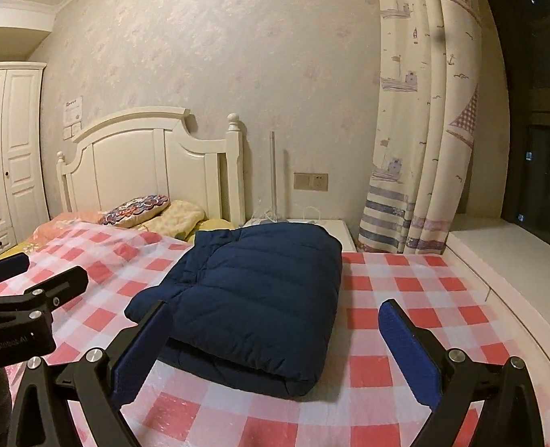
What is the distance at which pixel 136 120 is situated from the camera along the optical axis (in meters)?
1.227

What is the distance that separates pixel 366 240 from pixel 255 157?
68.8 cm

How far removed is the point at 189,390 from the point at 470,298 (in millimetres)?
541

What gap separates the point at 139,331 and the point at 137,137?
1.521 metres

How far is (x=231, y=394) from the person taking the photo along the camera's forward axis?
253mm

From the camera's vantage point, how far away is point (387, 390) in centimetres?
23.9

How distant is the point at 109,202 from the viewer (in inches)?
56.24

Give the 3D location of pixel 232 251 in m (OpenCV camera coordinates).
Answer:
(-0.068, 0.045, 0.393)

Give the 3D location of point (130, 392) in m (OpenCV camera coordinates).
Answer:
(-0.050, 0.058, 0.060)

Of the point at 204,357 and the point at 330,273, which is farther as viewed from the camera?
the point at 330,273

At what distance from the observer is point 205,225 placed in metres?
1.233

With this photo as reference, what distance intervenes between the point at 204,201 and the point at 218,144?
32.5 cm

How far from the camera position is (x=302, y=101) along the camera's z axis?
1.135m

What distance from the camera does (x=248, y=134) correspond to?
122.7cm

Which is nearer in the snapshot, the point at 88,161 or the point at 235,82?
the point at 235,82

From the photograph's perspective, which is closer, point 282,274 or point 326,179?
point 282,274

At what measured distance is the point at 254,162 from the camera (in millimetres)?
1267
